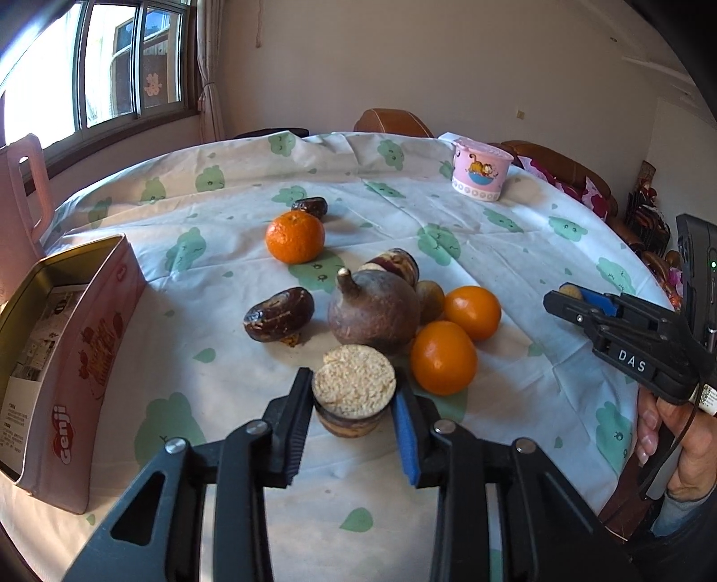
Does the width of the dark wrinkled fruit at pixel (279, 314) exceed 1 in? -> yes
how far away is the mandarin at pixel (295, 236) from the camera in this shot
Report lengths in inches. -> 7.7 in
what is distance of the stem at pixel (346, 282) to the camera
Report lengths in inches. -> 4.8 in
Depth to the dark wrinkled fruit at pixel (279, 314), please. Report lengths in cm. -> 13.7 cm
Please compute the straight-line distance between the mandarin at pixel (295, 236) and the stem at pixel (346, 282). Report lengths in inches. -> 3.6 in
